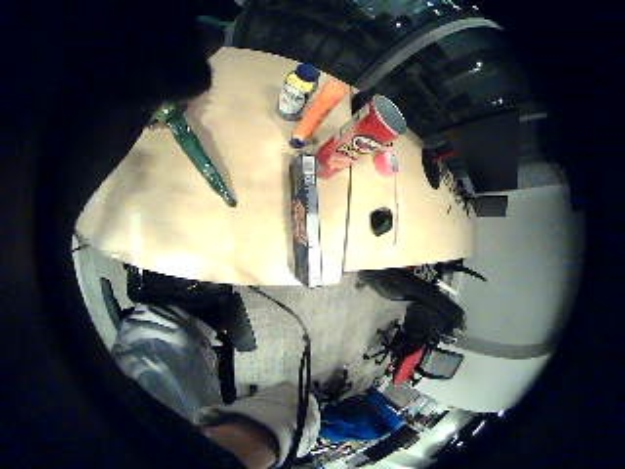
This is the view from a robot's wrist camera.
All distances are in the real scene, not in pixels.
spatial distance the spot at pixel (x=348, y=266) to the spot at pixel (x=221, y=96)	0.460 m
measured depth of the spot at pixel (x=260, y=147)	0.269 m
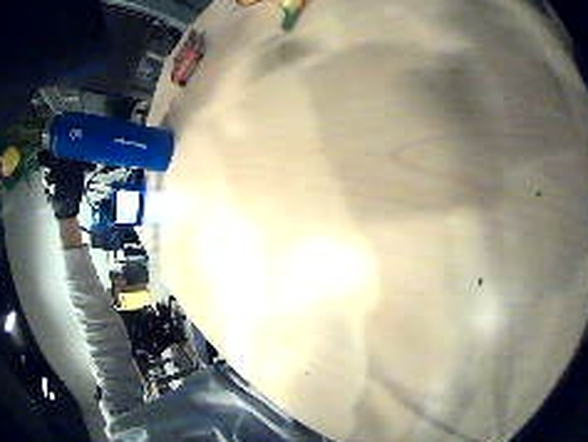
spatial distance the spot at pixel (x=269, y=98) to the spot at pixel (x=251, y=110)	0.025 m
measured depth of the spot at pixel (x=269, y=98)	0.161 m
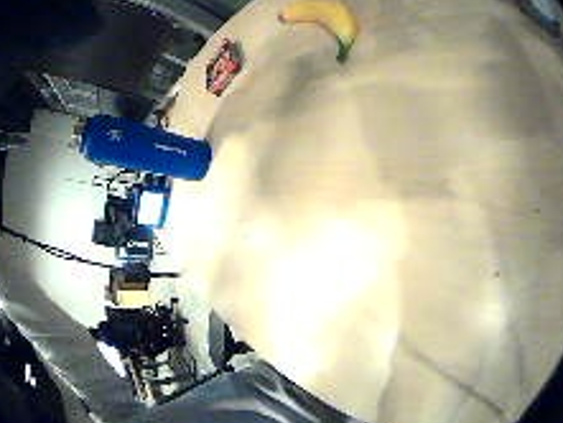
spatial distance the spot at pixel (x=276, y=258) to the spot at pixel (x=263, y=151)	0.156 m
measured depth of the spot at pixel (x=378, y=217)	0.169 m
